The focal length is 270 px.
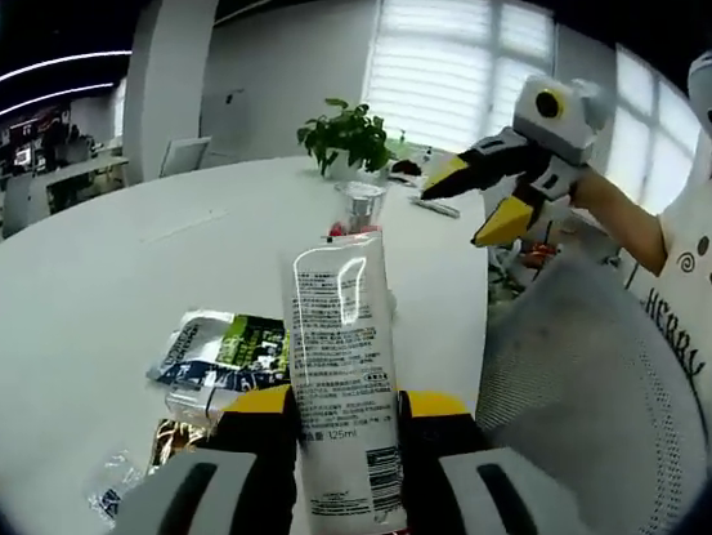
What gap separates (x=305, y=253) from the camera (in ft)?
0.387

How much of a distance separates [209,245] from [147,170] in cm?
251.4

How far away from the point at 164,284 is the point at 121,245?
202 millimetres

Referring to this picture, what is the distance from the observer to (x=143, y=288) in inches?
11.86

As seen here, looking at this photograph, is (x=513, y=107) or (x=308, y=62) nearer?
(x=513, y=107)

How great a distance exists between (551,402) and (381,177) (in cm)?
123.6

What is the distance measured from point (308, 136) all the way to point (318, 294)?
1.074 meters

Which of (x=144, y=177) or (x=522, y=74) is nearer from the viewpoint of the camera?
(x=522, y=74)

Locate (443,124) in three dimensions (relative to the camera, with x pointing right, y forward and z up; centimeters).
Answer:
(79.8, 212.2, 128.3)

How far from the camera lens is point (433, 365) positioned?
0.280 m

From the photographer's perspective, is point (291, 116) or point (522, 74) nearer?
point (522, 74)

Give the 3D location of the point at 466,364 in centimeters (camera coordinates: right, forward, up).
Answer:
(13.0, 28.5, -11.2)

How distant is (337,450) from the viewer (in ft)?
0.296

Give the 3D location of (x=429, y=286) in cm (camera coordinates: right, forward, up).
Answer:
(11.9, 42.8, -3.1)

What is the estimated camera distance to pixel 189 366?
0.709 ft

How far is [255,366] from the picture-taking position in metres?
0.237

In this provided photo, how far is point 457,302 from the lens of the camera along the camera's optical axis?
39.9 cm

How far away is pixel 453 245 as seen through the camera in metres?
0.609

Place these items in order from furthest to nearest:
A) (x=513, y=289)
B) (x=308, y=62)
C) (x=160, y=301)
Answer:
1. (x=308, y=62)
2. (x=513, y=289)
3. (x=160, y=301)

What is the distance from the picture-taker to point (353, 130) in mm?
931

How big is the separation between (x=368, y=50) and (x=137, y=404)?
2921 mm

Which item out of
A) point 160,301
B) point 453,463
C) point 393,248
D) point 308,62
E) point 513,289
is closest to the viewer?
point 453,463

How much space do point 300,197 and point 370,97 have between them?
6.774 feet
